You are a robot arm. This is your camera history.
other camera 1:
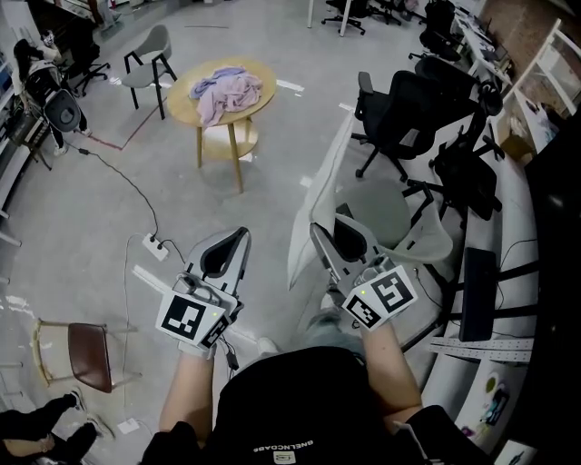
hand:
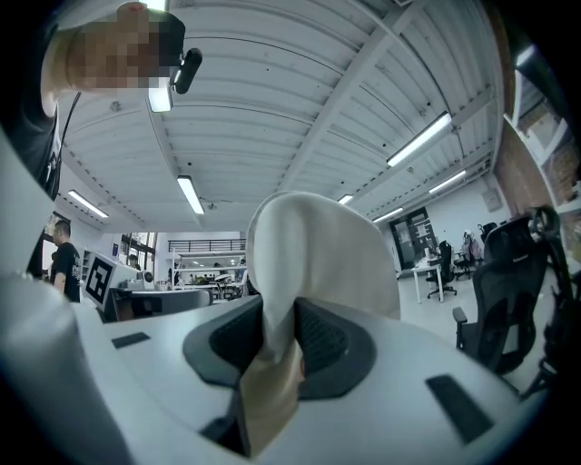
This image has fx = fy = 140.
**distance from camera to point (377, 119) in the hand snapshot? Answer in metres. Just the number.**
1.36

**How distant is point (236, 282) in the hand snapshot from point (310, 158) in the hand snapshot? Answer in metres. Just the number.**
3.12

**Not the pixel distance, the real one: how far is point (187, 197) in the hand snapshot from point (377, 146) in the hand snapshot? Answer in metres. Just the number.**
3.30

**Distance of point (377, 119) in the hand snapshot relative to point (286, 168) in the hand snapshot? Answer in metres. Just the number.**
1.61

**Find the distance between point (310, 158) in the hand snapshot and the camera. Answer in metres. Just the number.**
2.08

